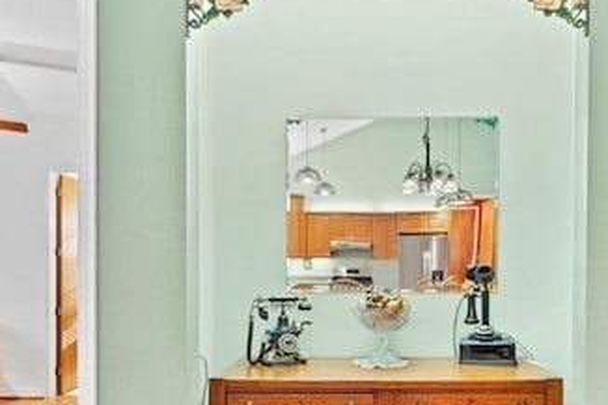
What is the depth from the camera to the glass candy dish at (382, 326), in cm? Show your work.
Edge pixels: (384, 289), (381, 369)
Actual size parallel to the image plane: about 33.7 cm
Size in the image = sqrt((384 - 381)^2 + (369 - 289)^2) = 80 px
Focal length: about 620 px
Depth = focal length * actual size / size in the image = 620 * 33.7 / 80 = 261.2 cm
